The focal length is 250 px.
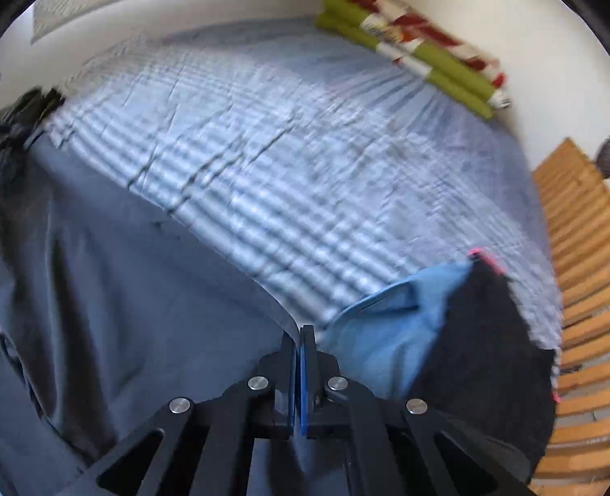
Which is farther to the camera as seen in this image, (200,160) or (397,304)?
(200,160)

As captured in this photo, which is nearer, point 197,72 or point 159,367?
point 159,367

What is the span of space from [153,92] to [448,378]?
53.6 centimetres

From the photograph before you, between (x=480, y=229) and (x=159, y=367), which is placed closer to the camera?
(x=159, y=367)

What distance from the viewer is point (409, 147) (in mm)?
362

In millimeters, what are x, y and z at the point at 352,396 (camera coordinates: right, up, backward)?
(15, -45, -66)

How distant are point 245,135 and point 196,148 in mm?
63

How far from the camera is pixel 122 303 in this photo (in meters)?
0.142

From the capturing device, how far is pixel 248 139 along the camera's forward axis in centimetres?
27.8

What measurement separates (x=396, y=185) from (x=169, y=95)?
37.3 cm

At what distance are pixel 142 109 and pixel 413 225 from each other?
416 millimetres

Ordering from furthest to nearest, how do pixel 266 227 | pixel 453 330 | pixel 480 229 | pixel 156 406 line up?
pixel 480 229, pixel 266 227, pixel 453 330, pixel 156 406

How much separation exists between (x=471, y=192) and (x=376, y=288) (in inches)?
11.68

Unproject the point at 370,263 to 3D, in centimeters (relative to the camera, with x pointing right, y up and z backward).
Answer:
(6.1, -1.4, -22.9)

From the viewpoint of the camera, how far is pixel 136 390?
11.8 cm

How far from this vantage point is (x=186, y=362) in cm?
13.3

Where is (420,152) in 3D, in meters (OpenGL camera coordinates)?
(0.191, 0.161, -0.365)

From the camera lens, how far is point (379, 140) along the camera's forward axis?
346mm

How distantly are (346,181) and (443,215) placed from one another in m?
0.143

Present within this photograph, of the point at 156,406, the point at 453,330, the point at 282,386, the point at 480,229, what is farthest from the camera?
the point at 480,229

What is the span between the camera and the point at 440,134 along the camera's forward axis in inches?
17.93

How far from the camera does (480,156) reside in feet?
1.573

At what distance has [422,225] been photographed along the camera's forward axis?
0.275 meters
